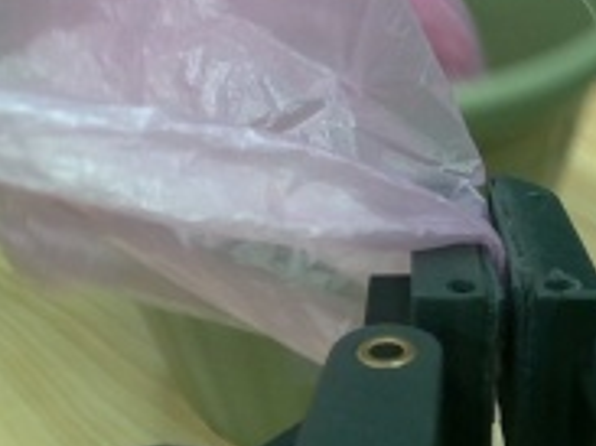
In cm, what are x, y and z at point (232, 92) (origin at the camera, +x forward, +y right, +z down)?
(11.7, -1.0, -2.1)

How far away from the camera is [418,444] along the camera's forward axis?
5.7cm

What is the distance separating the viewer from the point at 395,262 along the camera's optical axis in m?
0.095

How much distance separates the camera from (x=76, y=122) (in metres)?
0.111

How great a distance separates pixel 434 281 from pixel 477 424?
0.055 ft

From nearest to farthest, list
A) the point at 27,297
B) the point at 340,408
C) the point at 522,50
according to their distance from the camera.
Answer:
1. the point at 340,408
2. the point at 522,50
3. the point at 27,297

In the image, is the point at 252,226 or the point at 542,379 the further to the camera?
the point at 252,226

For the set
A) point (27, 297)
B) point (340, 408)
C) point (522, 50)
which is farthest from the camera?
point (27, 297)

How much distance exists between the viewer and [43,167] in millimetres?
110

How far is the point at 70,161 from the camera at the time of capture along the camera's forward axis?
11.0cm

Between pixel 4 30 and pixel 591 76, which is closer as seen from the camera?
pixel 4 30

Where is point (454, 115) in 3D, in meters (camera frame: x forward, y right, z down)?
(0.107, 0.024, -0.017)

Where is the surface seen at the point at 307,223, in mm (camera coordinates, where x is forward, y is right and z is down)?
(98, 2, 0)

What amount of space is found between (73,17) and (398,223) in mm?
73

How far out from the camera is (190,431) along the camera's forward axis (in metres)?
0.325

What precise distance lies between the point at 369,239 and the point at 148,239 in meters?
0.034

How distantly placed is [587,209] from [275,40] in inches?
13.34

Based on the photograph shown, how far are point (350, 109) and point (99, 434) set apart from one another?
26.0 centimetres

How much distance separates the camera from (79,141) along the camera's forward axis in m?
0.111

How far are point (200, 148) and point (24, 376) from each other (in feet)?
0.924

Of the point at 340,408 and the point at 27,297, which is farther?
the point at 27,297

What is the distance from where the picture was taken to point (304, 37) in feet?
0.386

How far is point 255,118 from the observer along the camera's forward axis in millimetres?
114
